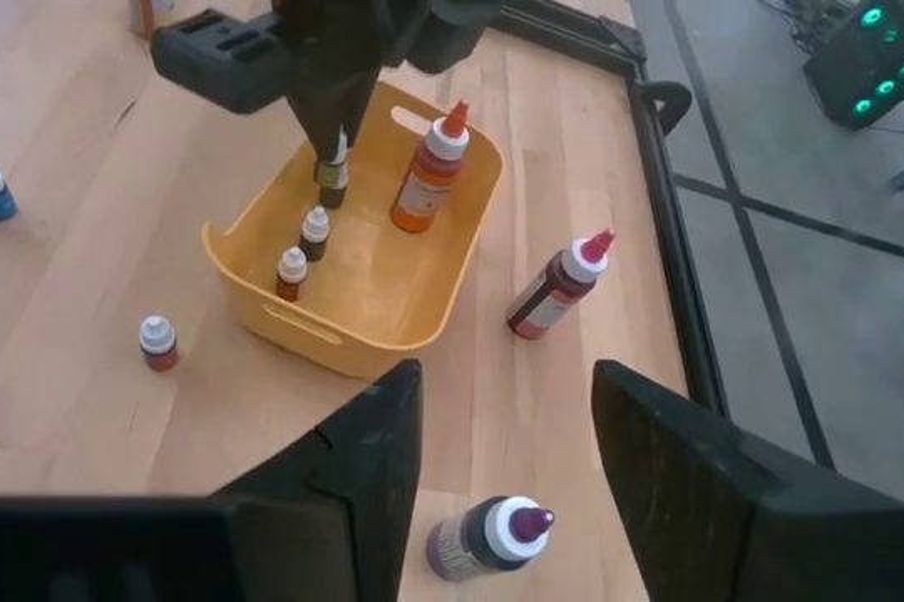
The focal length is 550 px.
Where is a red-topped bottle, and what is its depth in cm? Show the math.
Location: (565, 283)
Edges: (548, 266), (580, 298)
Apparent size = sqrt((580 - 548)^2 + (298 - 266)^2) = 45 px
True size ≈ 3.1 cm
Distance = focal length * true size / apparent size = 550 * 3.1 / 45 = 37.9 cm
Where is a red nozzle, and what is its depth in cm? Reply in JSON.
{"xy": [593, 249], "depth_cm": 35.4}
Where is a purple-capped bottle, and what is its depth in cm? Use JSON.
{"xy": [486, 542], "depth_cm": 25.8}
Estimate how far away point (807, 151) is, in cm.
262.9
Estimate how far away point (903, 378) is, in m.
1.932
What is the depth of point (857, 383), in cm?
184.1
